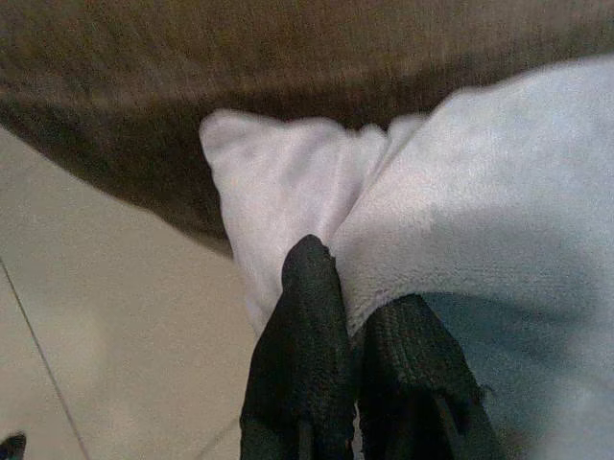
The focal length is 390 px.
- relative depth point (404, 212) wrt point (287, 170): -55 millimeters
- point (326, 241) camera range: 103 millimeters
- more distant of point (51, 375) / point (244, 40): Point (51, 375)
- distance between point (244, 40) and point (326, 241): 88 millimeters
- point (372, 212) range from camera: 90 millimeters
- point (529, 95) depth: 115 millimeters
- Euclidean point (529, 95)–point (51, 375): 659 millimeters
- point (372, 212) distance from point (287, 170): 55 millimeters
